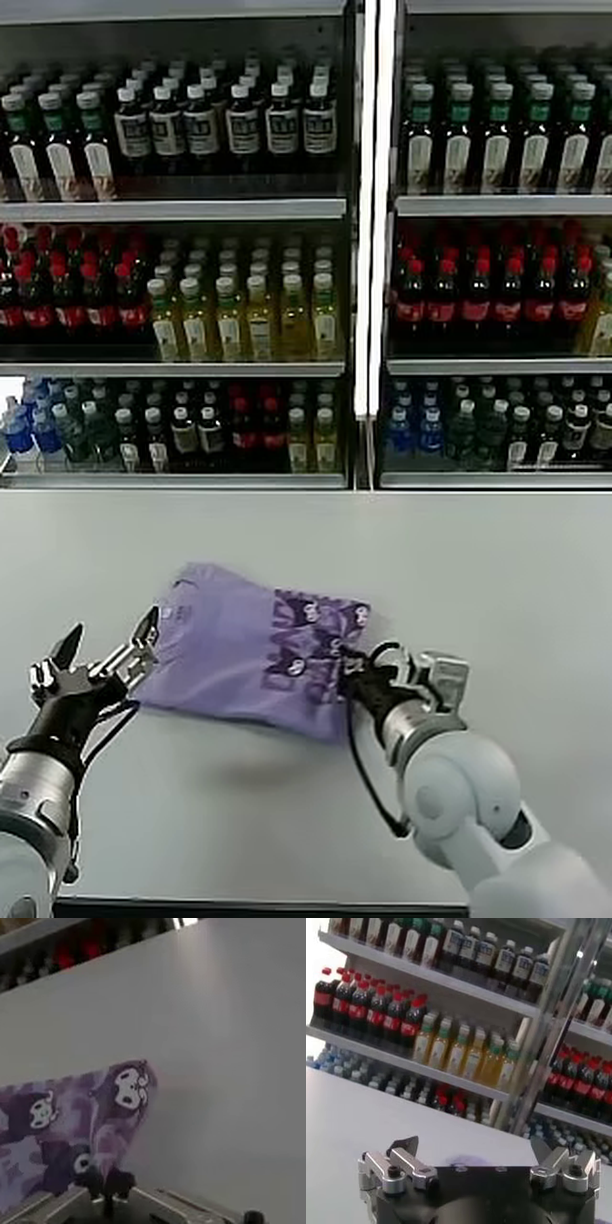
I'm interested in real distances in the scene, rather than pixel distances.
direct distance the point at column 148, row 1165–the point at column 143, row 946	27.5 cm
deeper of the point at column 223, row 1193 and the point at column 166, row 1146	the point at column 166, row 1146
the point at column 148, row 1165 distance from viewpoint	22.3 cm
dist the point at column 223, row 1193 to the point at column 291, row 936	23.6 cm
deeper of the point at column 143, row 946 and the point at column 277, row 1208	the point at column 143, row 946
